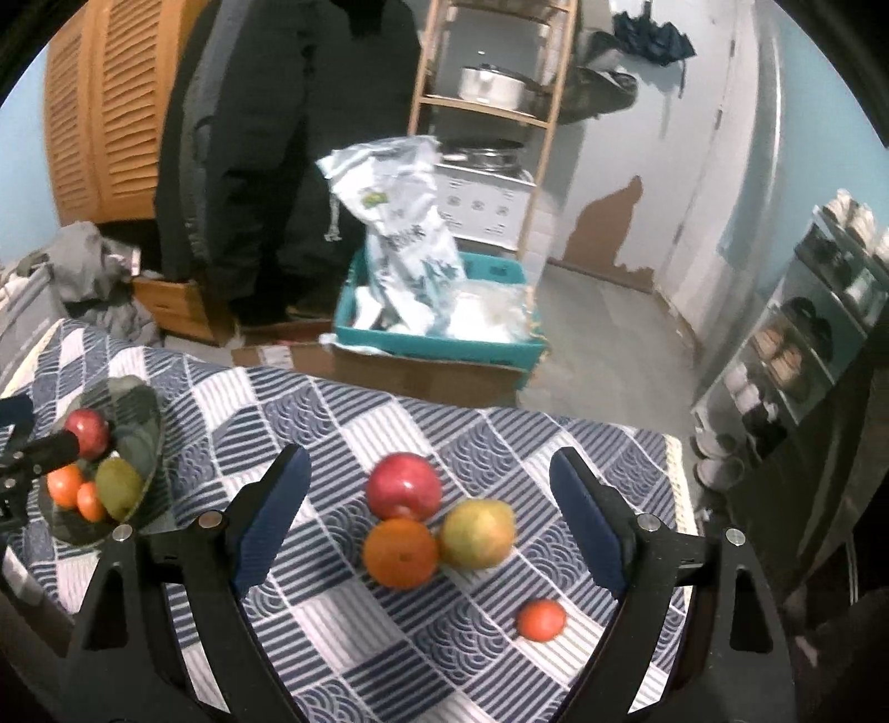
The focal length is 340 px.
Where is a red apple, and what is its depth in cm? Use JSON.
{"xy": [403, 485], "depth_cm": 28.3}
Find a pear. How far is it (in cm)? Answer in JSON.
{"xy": [477, 535], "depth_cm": 26.3}
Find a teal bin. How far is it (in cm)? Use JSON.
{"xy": [520, 355], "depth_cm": 55.6}
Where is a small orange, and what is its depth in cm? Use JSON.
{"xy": [399, 555], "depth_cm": 24.7}
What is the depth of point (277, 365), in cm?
74.6
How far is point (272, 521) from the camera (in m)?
0.08
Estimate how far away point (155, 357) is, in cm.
38.4
